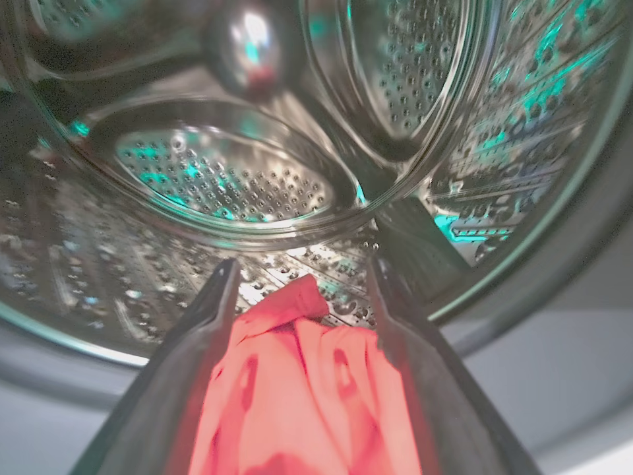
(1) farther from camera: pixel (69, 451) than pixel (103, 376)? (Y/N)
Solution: N
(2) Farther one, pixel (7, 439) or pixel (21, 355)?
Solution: pixel (21, 355)
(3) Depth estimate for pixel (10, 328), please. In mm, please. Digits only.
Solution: 159
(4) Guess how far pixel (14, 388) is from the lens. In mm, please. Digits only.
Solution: 145
